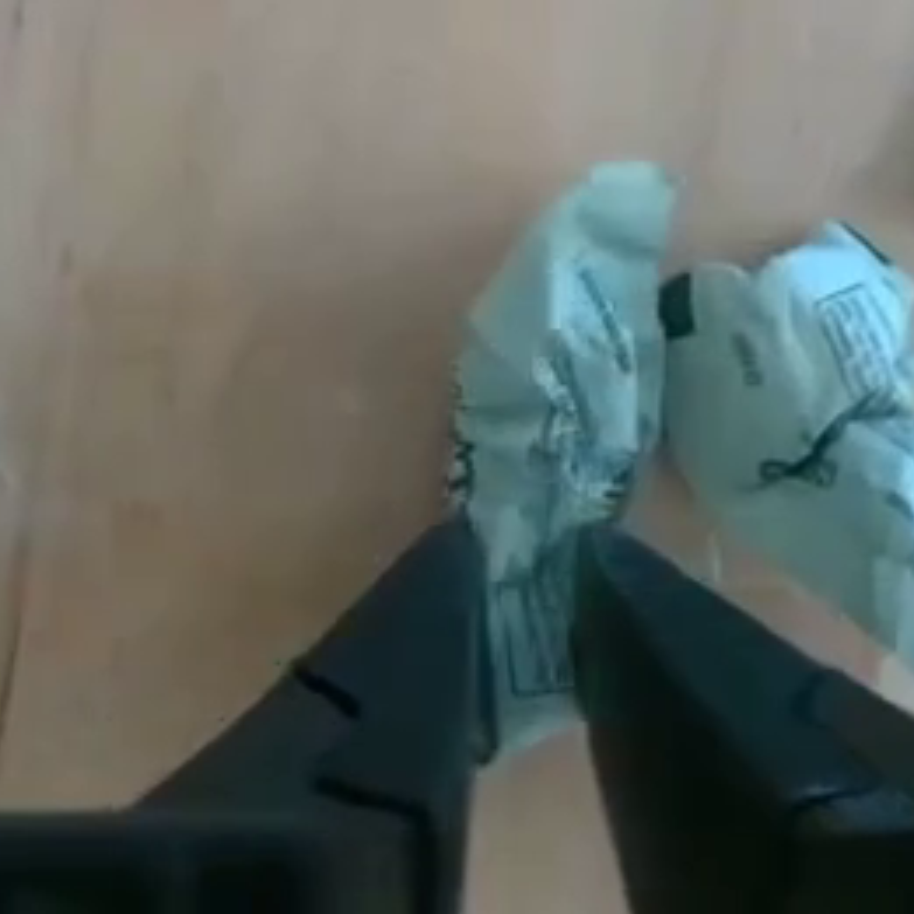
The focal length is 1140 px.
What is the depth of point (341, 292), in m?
0.109
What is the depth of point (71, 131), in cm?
10.4
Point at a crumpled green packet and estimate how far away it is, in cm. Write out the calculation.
Location: (562, 400)
Opposite edges: (536, 736), (572, 184)
Apparent size = √((572 - 536)² + (736 - 184)²) = 553 px
Actual size ≈ 5.1 cm
Depth = focal length × actual size / apparent size = 1140 × 5.1 / 553 = 10.5 cm
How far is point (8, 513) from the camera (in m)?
0.103
